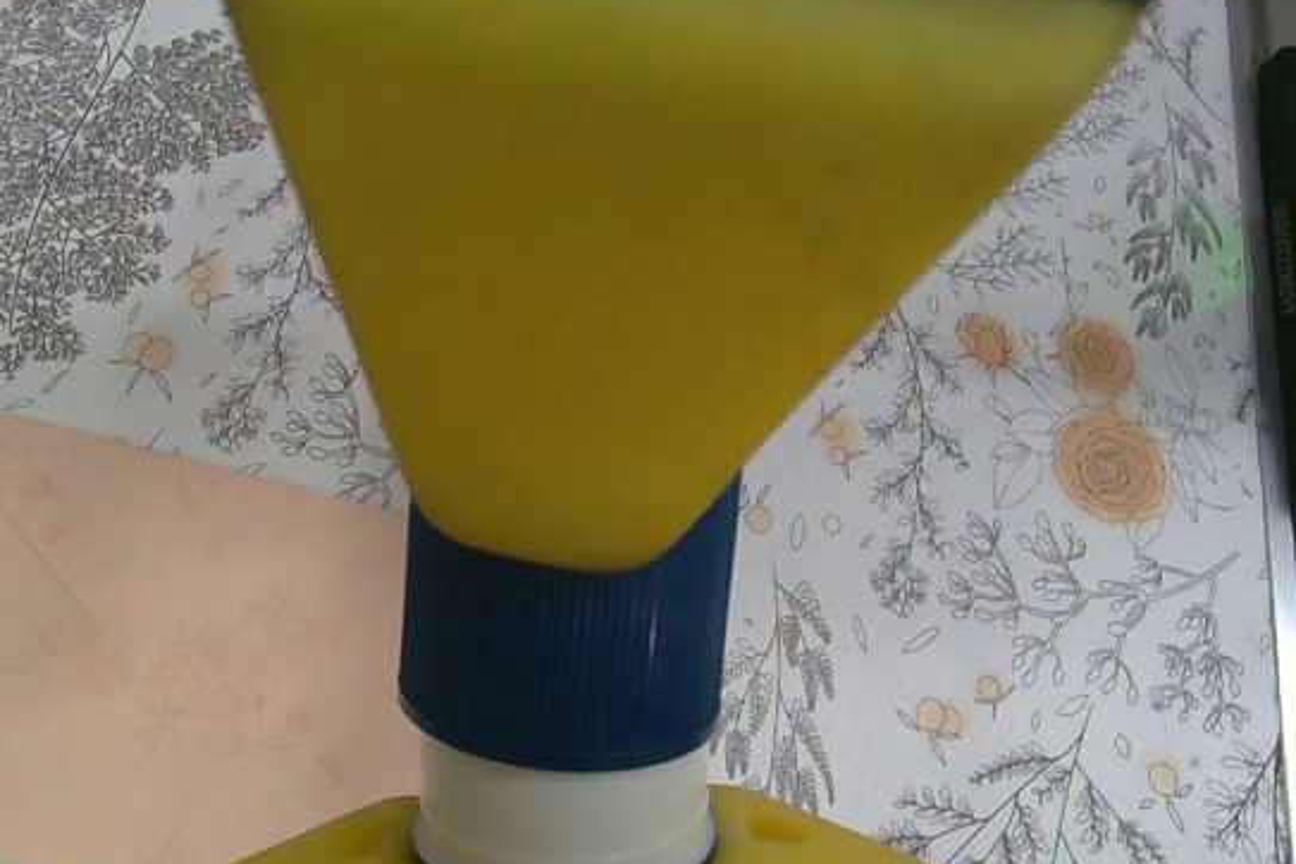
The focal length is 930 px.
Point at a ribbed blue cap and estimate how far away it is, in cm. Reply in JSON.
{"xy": [571, 657], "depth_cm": 6.3}
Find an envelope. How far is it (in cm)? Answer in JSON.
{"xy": [127, 671], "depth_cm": 24.2}
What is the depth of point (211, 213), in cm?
29.5
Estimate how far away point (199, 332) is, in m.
0.280
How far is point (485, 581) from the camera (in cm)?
6.4
